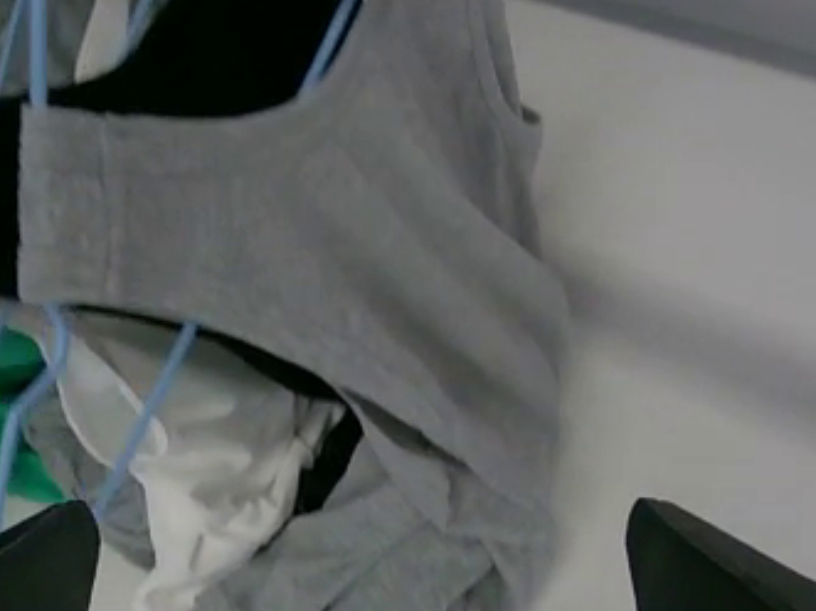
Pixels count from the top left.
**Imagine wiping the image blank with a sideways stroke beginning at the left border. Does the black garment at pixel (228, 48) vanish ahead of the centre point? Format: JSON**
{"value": "yes"}

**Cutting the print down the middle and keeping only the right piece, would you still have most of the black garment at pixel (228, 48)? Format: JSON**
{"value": "no"}

